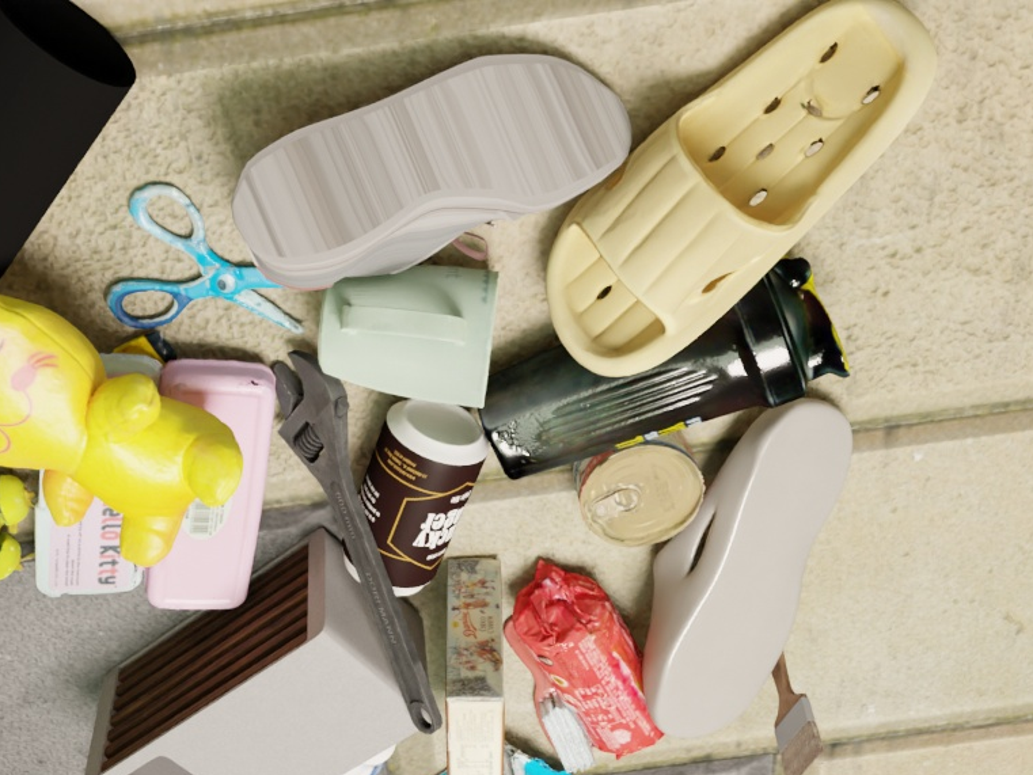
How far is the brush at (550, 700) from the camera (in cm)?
100.3
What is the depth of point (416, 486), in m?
0.81
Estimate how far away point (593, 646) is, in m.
0.91
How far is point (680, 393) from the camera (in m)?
0.74
